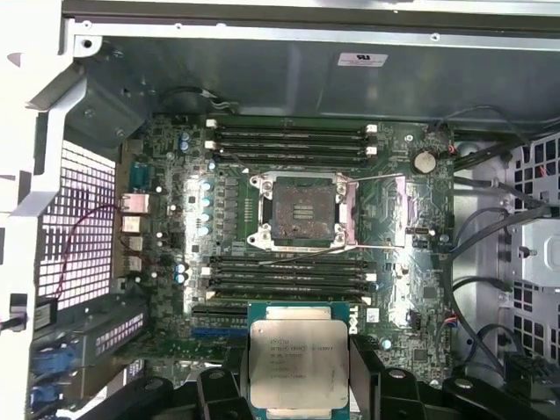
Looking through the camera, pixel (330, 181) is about 332 millimetres away.
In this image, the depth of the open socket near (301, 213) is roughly 329 millimetres.
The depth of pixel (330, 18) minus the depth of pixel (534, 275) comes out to -60 millimetres.
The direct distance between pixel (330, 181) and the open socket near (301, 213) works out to 41 millimetres.
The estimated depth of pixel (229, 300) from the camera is 325 millimetres.
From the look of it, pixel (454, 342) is 334 millimetres from the camera.
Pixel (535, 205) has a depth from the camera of 308 millimetres.
